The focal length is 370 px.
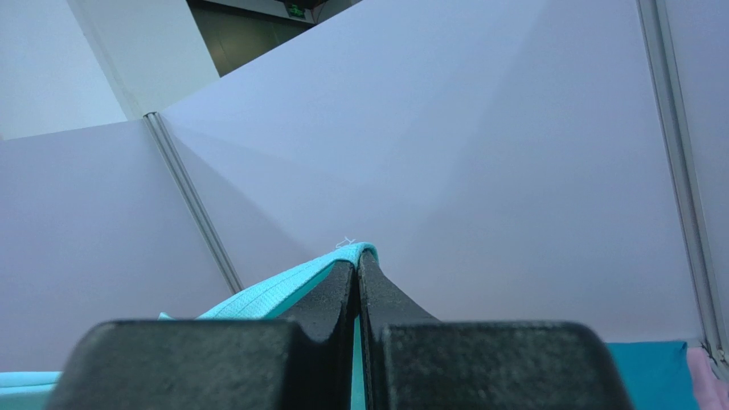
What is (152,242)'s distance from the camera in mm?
1007

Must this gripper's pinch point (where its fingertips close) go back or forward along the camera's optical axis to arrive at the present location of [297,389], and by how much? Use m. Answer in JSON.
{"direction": "back", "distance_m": 0.113}

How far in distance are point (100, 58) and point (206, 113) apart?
784 millimetres

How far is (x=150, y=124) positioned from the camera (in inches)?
41.77

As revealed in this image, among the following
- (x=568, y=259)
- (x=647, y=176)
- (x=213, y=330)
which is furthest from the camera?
(x=568, y=259)

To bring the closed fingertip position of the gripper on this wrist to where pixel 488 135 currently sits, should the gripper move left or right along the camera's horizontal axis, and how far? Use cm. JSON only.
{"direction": "right", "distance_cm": 27.8}

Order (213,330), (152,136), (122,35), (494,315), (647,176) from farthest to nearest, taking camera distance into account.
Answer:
(122,35), (152,136), (494,315), (647,176), (213,330)

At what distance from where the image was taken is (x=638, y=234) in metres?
0.764

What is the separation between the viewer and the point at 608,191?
75.3 centimetres

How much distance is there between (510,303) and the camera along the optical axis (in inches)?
35.83

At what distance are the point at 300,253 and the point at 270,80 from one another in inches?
18.81

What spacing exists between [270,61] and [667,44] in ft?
2.605

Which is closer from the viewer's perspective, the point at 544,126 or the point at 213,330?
the point at 213,330

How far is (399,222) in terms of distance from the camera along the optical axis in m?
0.928

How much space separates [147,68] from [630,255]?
6.182ft

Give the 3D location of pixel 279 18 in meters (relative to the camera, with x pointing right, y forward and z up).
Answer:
(-0.848, 3.878, 1.970)

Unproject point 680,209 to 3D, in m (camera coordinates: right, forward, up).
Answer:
(0.637, 0.722, -0.011)

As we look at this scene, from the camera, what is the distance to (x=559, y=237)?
2.678 ft

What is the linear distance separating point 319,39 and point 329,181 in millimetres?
338

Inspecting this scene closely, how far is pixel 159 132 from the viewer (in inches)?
41.84

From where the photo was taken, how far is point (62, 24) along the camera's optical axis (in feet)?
4.541

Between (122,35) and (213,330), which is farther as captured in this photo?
(122,35)

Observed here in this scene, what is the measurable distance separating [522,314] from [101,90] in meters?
1.669

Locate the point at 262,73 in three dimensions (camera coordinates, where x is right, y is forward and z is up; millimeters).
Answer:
(-242, 908, 325)

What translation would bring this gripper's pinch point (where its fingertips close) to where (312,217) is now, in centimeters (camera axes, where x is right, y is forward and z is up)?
(-12.9, 85.8, -1.9)

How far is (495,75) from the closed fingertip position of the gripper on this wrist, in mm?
710

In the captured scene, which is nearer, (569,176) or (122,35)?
(569,176)
